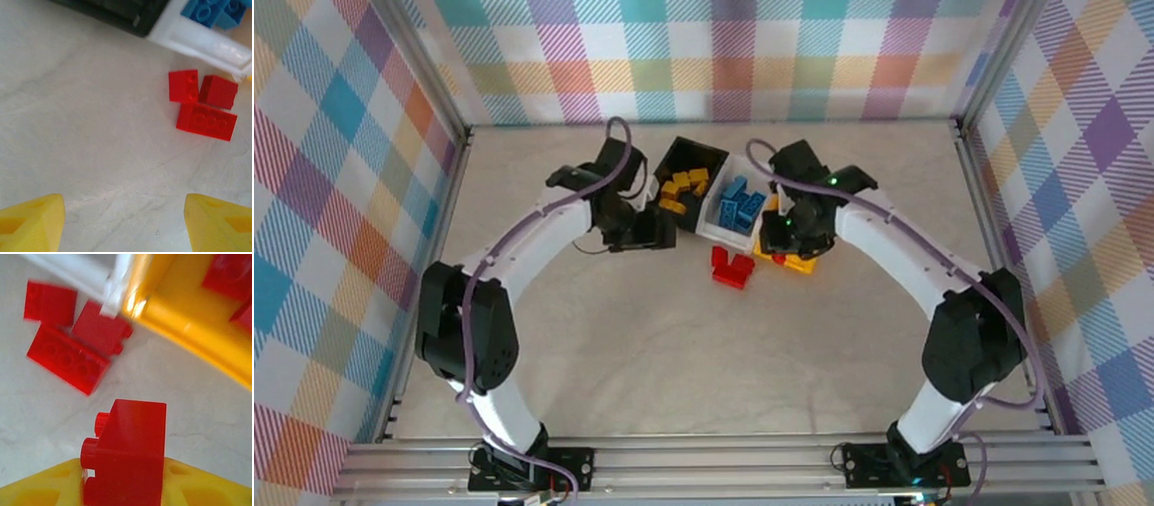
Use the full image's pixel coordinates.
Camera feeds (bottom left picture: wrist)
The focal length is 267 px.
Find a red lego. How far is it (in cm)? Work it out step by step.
Location: (128, 459)
Opposite edges: (81, 464), (162, 469)
Size in the image = √((162 - 81)² + (469 - 464)²) = 81 px
Actual size ≈ 2.5 cm
Depth = focal length · actual size / size in the image = 267 · 2.5 / 81 = 8.2 cm
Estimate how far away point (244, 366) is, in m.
0.171
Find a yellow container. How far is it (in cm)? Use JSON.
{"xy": [200, 337], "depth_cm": 17.3}
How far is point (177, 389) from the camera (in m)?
0.222
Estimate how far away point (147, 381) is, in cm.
22.6
